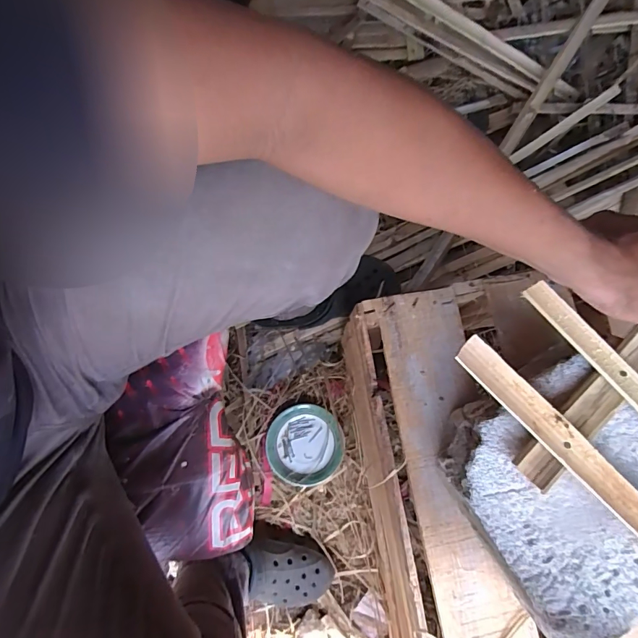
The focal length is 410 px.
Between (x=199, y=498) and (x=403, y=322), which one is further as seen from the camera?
(x=199, y=498)

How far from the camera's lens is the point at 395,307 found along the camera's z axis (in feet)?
1.479

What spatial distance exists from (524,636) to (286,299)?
401mm

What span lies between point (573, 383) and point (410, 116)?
261 millimetres

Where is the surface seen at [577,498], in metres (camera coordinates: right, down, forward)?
(0.206, 0.143, 0.329)

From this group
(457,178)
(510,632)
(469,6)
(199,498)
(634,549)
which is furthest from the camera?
(469,6)

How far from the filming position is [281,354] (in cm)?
77.4

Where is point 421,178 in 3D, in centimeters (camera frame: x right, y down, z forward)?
(6.0, -8.3, 24.1)

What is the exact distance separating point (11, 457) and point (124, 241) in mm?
244

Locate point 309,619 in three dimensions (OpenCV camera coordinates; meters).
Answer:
(-0.016, 0.520, 0.710)

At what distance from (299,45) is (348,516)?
28.01 inches

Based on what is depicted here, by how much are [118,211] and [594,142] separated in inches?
34.42

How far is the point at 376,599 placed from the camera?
2.362 ft

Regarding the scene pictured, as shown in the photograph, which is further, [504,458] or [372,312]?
[372,312]

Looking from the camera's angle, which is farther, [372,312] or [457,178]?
[372,312]

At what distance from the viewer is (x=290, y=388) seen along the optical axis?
0.750 metres

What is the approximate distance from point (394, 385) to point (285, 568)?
43.0 cm

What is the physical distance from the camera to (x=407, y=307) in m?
0.451

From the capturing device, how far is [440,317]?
0.455 m

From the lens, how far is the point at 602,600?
12.51 inches

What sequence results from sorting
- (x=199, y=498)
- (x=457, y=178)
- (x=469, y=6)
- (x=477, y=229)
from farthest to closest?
(x=469, y=6) → (x=199, y=498) → (x=477, y=229) → (x=457, y=178)

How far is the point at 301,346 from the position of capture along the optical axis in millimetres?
781

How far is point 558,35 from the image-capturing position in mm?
861
